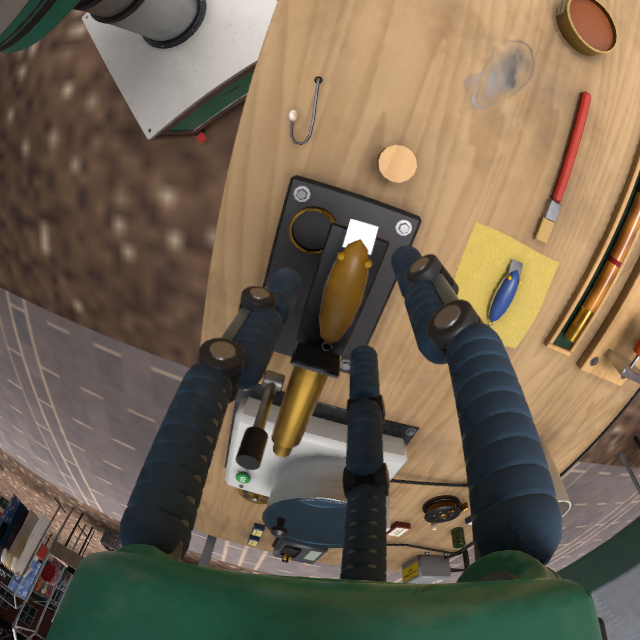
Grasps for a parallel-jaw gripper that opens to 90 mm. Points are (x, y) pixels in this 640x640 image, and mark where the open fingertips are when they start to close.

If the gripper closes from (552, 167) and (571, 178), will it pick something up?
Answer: Yes

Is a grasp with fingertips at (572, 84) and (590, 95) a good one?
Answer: No

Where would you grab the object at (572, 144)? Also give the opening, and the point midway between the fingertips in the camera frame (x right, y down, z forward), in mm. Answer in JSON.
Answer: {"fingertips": [[553, 158], [575, 171]], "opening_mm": 33, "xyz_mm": [249, -158, 249]}

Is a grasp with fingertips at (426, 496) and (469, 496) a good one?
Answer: No

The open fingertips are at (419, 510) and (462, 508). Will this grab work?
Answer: Yes

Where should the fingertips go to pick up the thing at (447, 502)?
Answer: [[418, 514], [464, 505]]

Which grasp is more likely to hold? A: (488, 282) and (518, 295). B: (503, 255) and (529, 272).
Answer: A

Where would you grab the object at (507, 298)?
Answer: [[488, 283], [516, 296]]

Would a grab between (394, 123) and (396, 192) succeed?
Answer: No

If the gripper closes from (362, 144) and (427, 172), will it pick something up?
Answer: Yes

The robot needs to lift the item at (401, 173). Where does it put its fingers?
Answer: [[349, 150], [436, 165]]

